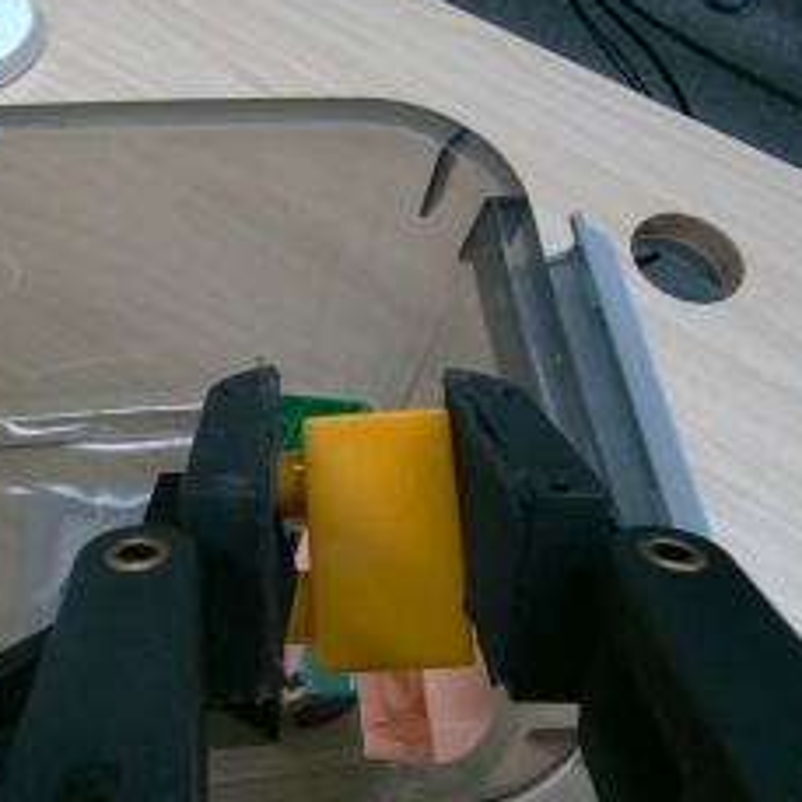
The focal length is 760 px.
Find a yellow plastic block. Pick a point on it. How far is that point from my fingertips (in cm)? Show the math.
Where the fingertips would meet: at (356, 425), depth ≈ 11.2 cm
Yellow plastic block: at (376, 457), depth ≈ 9.5 cm
Ahead = object depth − fingertip depth = 9.5 − 11.2 = -1.7 cm
Right of the fingertips ≈ 0.1 cm
Down from the fingertips ≈ 0.3 cm
Total distance = √(ahead² + right² + down²) = √((-1.7)² + 0.1² + 0.3²) = 1.7 cm
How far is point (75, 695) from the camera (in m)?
0.054
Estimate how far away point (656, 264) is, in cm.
34.4
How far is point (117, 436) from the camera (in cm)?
28.1
